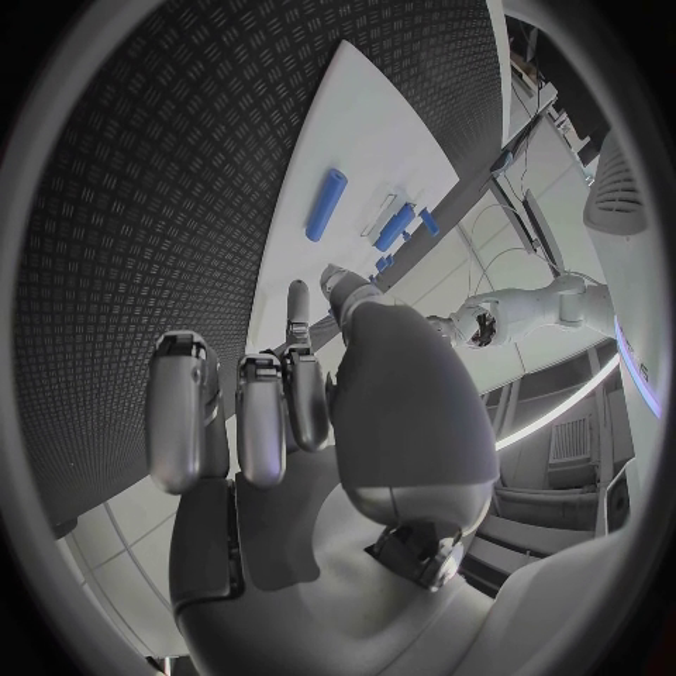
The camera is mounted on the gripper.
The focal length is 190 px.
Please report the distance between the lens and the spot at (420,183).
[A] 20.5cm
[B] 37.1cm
A
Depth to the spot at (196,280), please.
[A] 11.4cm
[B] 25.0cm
A
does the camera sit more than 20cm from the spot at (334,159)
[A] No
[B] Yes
A
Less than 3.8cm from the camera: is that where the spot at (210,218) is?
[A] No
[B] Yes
A
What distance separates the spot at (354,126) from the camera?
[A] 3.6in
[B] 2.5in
A
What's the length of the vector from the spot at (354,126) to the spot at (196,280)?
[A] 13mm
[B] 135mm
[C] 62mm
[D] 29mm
B
